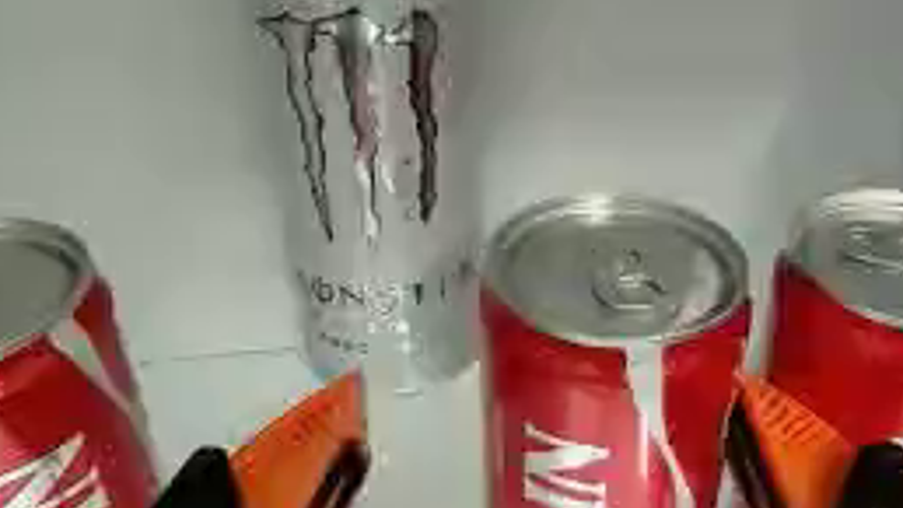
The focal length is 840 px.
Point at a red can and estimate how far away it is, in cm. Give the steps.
Location: (614, 436)
Edge pixels: (484, 430), (722, 430)
Size in the image = 722 - 484 = 238 px
Physical size ≈ 5.0 cm
Distance from the camera = focal length × physical size / size in the image = 840 × 5.0 / 238 = 17.6 cm
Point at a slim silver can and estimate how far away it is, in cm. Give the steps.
Location: (372, 134)
Edge pixels: (285, 144), (470, 130)
Size in the image = √((470 - 285)² + (144 - 130)²) = 186 px
Physical size ≈ 5.3 cm
Distance from the camera = focal length × physical size / size in the image = 840 × 5.3 / 186 = 23.9 cm
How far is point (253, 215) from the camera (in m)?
0.301
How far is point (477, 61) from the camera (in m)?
0.289
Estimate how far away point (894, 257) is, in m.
0.177
